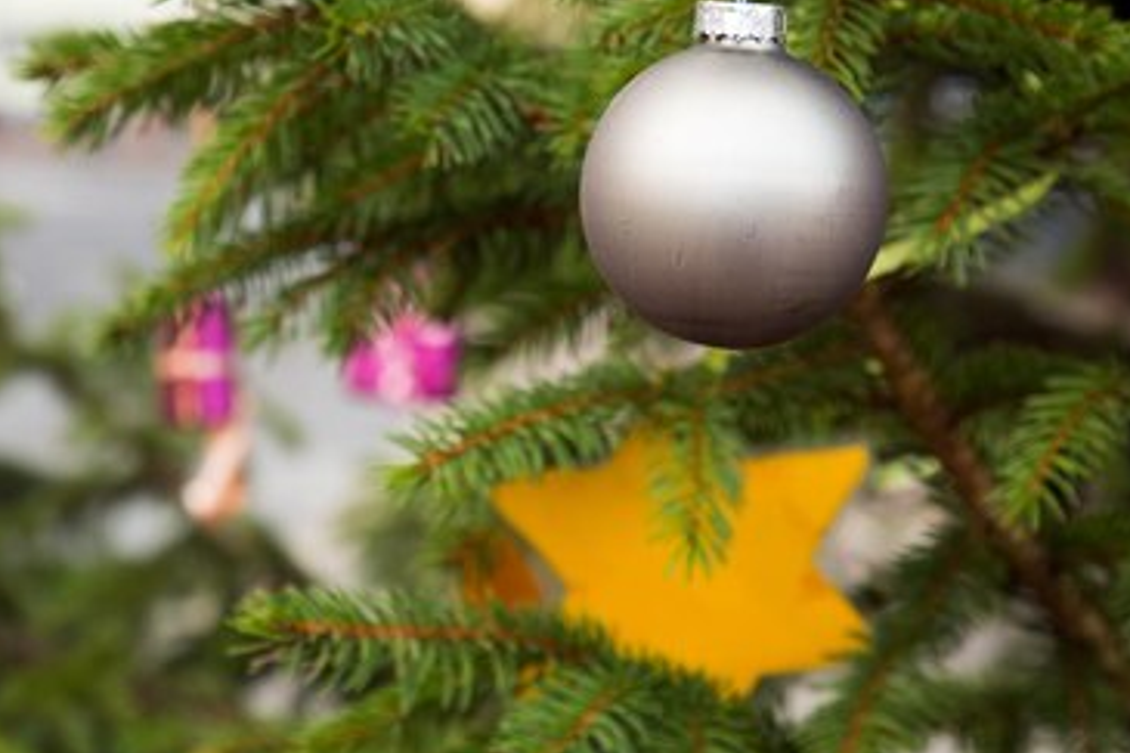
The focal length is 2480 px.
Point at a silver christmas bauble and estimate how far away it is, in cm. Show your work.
Pixel: (735, 187)
Endpoints: (735, 4), (735, 345)
Apparent size = 345 − 4 = 341 px
Physical size ≈ 6.7 cm
Distance from the camera = focal length × physical size / apparent size = 2480 × 6.7 / 341 = 48.7 cm
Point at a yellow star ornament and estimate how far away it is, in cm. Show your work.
Pixel: (710, 602)
Endpoints: (499, 512), (859, 615)
Apparent size = √((859 − 499)² + (615 − 512)²) = 374 px
Physical size ≈ 9.1 cm
Distance from the camera = focal length × physical size / apparent size = 2480 × 9.1 / 374 = 60.3 cm
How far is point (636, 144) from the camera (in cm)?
48.8
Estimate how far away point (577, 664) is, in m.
0.579
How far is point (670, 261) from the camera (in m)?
0.487
